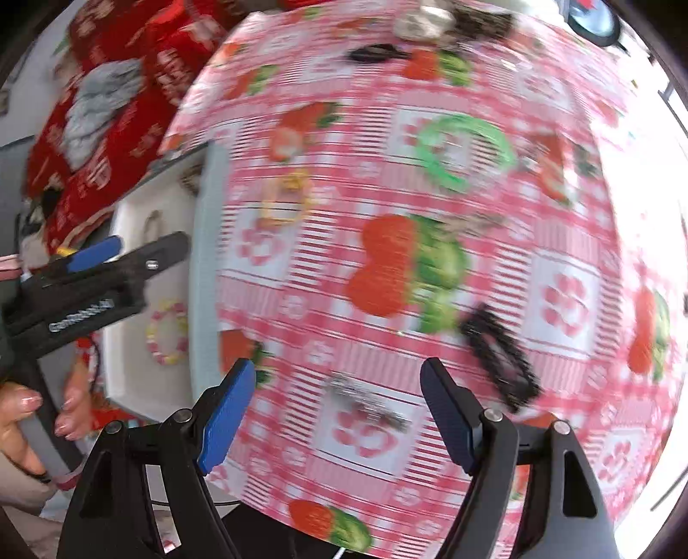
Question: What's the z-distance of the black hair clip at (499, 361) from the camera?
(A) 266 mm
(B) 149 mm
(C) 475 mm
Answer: B

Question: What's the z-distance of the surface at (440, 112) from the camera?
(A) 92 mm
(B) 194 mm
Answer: B

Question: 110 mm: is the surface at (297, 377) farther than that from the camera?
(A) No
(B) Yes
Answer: B

